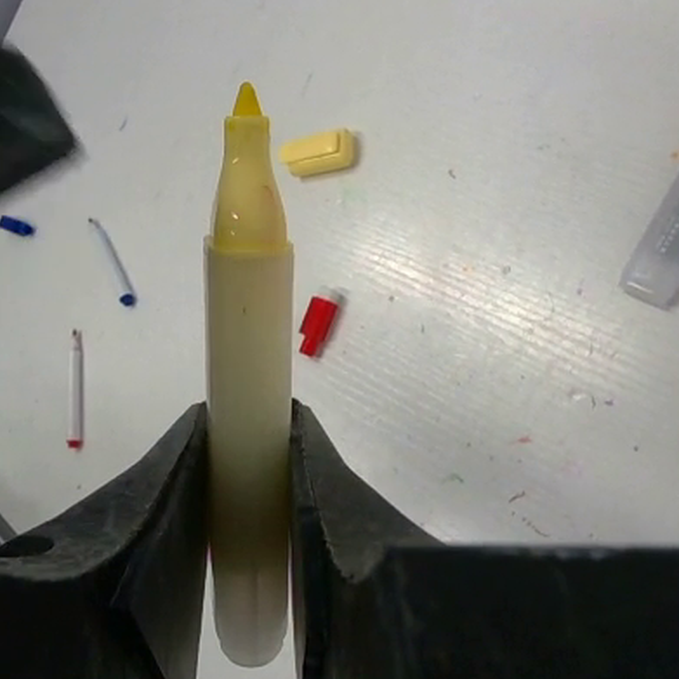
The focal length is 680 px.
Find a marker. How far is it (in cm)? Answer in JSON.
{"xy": [127, 297], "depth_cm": 48.9}
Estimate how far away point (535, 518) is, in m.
0.319
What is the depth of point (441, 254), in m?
0.370
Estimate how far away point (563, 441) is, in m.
0.319
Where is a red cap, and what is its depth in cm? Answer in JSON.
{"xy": [320, 315], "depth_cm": 39.2}
